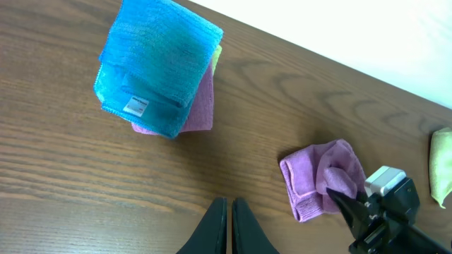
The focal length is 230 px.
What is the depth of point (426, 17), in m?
0.42
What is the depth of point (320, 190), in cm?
37.3
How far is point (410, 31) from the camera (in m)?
0.45
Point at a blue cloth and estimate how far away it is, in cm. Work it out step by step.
Pixel: (162, 43)
Endpoints: (107, 42), (199, 82)
Size in pixels = sqrt((199 - 107)^2 + (82 - 42)^2) = 100 px
Real size: about 10.6 cm
Depth = focal length * real size / size in pixels = 230 * 10.6 / 100 = 24.4 cm
